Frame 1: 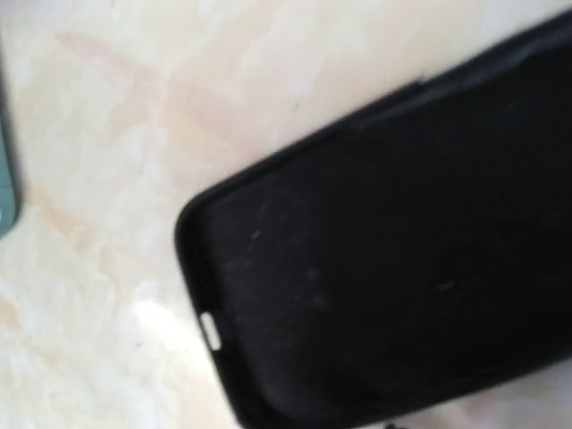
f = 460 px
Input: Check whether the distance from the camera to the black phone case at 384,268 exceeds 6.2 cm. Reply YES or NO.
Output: YES
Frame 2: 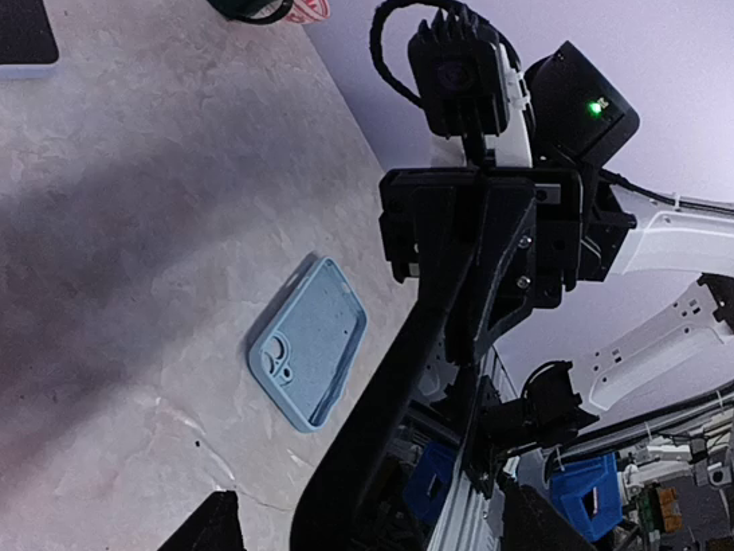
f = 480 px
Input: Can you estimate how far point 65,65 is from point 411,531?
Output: My estimate is 31.1 cm.
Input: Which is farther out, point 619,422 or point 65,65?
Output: The farther one is point 619,422.
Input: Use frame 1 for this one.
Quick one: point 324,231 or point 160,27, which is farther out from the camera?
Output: I'd go with point 160,27.
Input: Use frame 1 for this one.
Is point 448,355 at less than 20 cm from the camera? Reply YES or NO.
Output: YES
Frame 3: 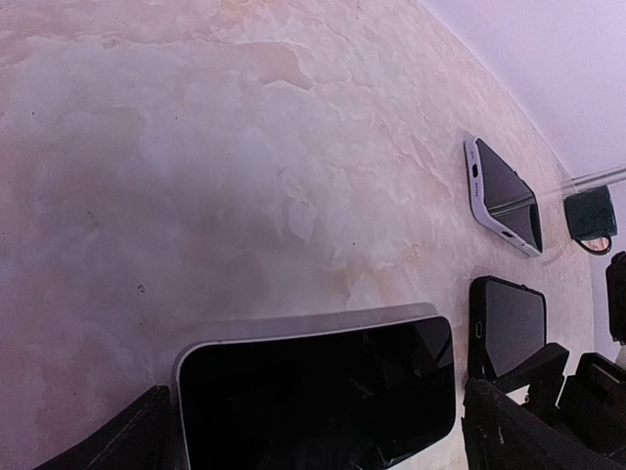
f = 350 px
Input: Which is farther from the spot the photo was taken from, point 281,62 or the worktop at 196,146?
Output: Point 281,62 lies farther out.
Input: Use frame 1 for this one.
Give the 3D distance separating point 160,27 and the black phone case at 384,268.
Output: The distance is about 11.0 cm.
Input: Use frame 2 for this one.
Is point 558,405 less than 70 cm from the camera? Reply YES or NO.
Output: YES
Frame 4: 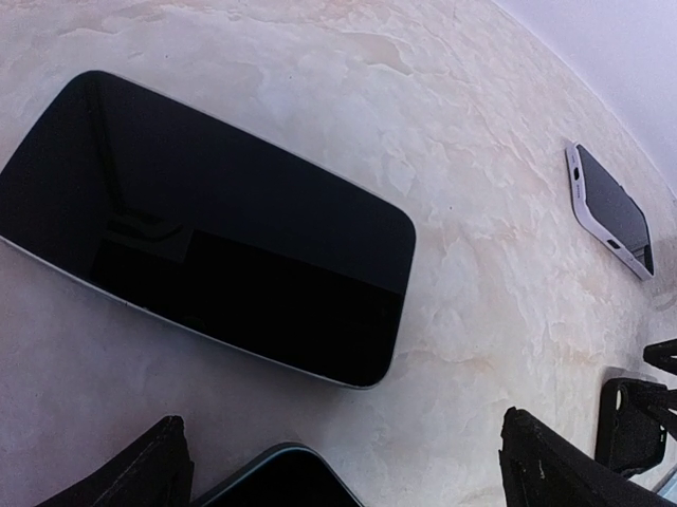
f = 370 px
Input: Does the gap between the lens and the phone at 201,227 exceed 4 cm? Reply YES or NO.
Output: YES
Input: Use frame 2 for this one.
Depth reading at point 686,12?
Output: 48.6 cm from the camera.
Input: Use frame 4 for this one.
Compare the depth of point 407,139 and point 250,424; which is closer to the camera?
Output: Looks like point 250,424.
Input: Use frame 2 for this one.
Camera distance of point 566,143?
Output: Estimated at 26.0 cm.
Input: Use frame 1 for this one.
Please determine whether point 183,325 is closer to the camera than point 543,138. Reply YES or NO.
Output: NO
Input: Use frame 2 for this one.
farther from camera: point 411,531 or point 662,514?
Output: Farther: point 662,514
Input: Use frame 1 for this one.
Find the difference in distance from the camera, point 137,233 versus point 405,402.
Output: 3.4 cm more distance.
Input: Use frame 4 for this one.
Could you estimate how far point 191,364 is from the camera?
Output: Around 10.5 cm.
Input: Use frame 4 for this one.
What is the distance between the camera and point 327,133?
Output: Maybe 15.1 cm.
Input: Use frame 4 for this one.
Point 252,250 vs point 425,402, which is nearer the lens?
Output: It looks like point 252,250 is nearer.
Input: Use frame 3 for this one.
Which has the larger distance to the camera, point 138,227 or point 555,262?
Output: It's point 555,262.
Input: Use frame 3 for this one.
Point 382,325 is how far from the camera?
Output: Its depth is about 15.1 cm.
